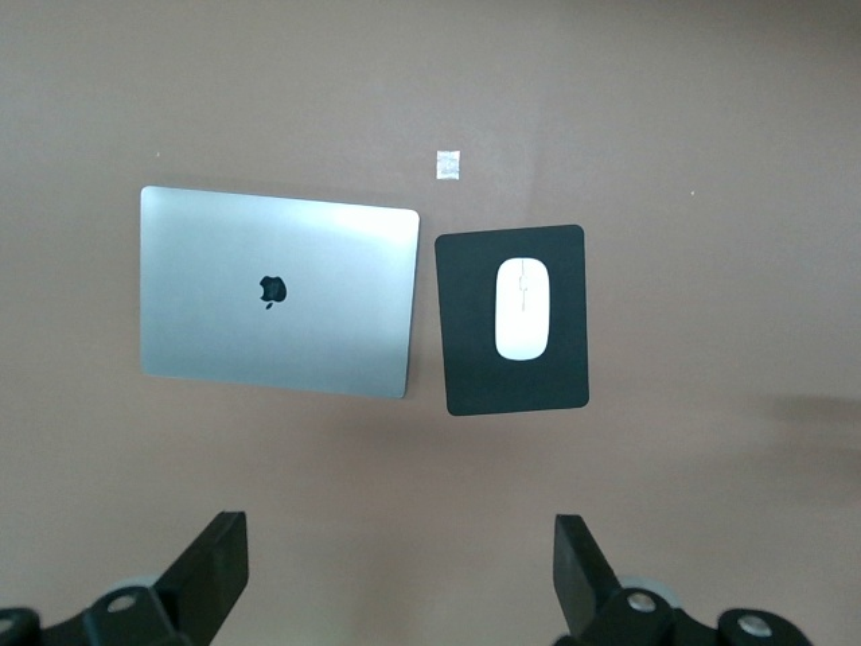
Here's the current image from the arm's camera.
> So between the laptop and the white mouse, which one is the smaller item in reality? Format: JSON
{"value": "white mouse"}
> vertically in the picture, does the white mouse go down or up to reach the small pale scrap? Format: JSON
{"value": "up"}
> Taking the white mouse as the fixed target, in which direction, right or left, must the laptop travel within the frame? Format: JSON
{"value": "right"}
> where is the small pale scrap at pixel (447, 158) relative to the laptop at pixel (283, 292) in camera left/right, up/down, forward/back terms? (in mm) A rough figure will do. Positive means right and down and forward. Format: JSON
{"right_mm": 180, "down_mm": -143, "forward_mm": -16}
